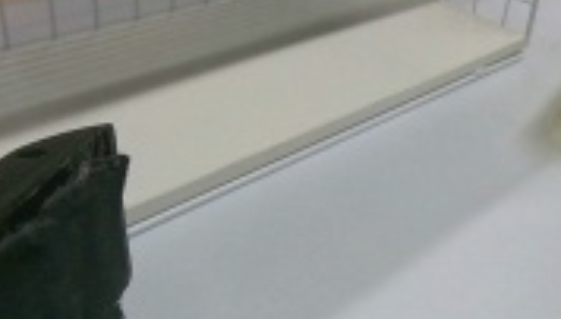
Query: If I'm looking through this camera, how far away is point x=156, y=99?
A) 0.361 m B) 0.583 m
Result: A)
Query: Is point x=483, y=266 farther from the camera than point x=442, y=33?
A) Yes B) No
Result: B)
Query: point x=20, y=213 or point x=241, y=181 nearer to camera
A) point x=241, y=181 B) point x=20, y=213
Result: B)
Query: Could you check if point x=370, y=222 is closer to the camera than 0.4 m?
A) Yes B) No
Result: A)
